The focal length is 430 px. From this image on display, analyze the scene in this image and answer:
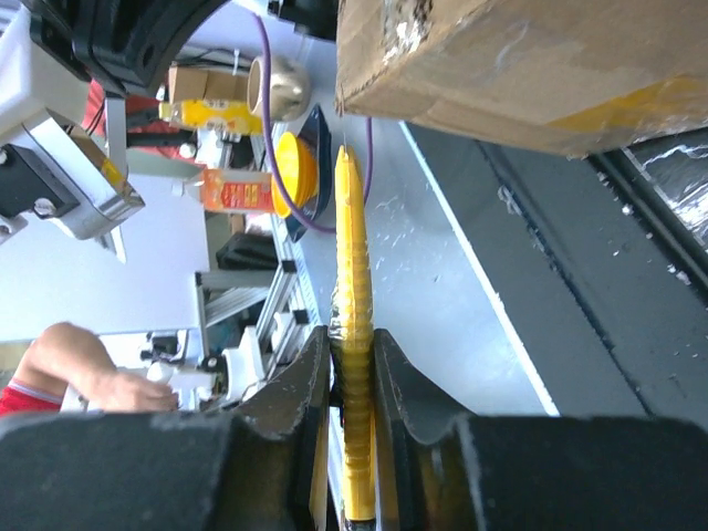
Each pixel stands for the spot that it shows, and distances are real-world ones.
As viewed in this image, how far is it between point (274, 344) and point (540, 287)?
0.682 meters

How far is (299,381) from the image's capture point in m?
0.090

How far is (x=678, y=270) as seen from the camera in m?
0.234

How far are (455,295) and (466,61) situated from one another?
0.274 metres

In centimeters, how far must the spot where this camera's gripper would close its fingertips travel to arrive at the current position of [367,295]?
2.9

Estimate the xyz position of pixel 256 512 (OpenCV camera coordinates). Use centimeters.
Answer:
(-1.1, 2.5, 4.5)

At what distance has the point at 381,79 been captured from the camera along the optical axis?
162mm

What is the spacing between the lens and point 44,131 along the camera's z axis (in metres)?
0.136

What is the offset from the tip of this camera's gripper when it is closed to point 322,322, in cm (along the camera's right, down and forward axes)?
(-5.4, 6.2, 53.0)

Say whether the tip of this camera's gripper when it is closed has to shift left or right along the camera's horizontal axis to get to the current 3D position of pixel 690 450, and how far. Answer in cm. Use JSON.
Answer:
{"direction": "right", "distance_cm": 2.7}

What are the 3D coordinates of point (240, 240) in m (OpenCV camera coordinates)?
(-0.637, -0.160, 2.342)

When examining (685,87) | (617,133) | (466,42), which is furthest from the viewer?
(617,133)

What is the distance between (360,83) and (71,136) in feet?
0.342

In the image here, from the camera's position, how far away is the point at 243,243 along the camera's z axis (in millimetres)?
2357

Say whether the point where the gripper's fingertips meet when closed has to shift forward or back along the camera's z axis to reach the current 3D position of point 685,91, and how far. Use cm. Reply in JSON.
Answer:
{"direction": "forward", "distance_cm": 2.9}

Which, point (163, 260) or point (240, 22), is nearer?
point (240, 22)

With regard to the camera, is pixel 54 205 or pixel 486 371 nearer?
pixel 54 205

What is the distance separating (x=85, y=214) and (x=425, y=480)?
5.62 inches

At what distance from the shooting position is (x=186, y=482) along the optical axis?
0.031 metres

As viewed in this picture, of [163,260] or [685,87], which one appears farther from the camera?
[163,260]

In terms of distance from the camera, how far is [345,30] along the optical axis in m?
0.174

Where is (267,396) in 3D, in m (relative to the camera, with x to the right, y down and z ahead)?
(-0.017, 0.024, 0.082)

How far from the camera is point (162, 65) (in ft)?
0.510

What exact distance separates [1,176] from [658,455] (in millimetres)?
167

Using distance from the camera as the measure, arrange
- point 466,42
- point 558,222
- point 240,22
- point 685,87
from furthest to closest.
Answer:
point 240,22, point 558,222, point 685,87, point 466,42

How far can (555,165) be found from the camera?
30.1 centimetres

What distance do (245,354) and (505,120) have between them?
2.724 feet
